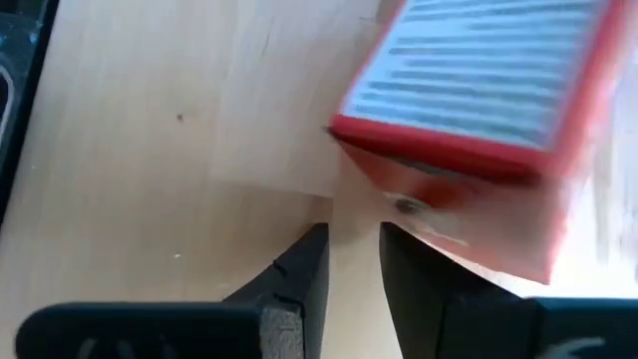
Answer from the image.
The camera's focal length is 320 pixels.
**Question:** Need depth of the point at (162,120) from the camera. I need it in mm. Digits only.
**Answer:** 99

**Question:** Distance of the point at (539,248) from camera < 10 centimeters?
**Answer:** yes

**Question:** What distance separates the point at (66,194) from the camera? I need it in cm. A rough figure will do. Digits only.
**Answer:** 9

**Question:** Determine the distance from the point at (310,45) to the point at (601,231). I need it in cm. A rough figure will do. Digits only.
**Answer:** 15

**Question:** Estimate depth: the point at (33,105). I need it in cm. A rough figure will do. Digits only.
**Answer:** 9

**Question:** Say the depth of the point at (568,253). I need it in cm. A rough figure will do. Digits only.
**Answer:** 14

